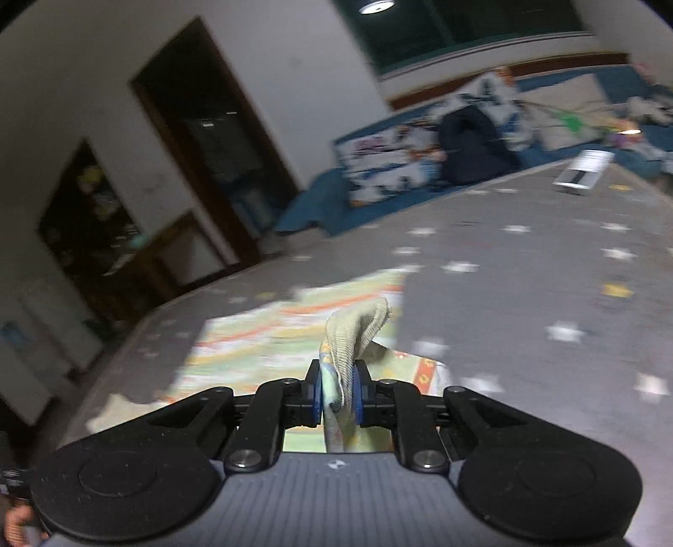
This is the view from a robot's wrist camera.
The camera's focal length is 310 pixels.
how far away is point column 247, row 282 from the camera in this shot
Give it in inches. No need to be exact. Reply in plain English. Along the camera's viewing axis, point column 247, row 282 is 22 inches out.
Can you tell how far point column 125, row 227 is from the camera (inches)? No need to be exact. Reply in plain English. The image puts point column 125, row 227 at a depth of 102 inches.
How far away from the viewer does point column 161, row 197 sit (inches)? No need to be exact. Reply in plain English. Point column 161, row 197 sits 95 inches from the camera.
